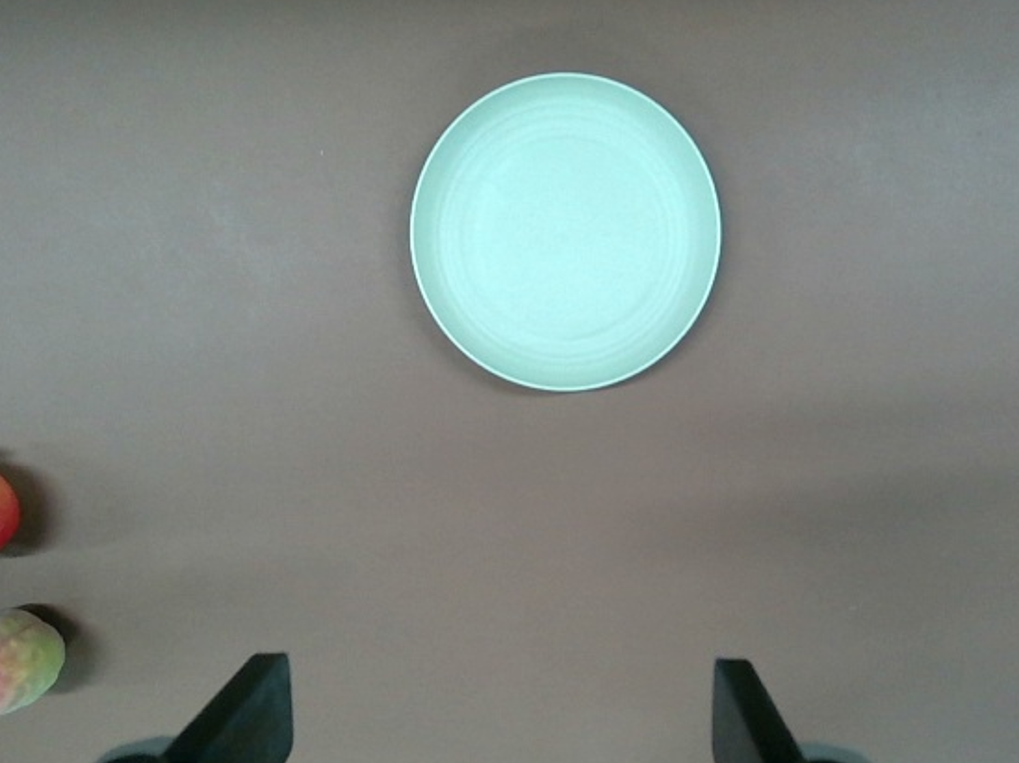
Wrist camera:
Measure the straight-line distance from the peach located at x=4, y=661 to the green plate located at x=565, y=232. approx 530 mm
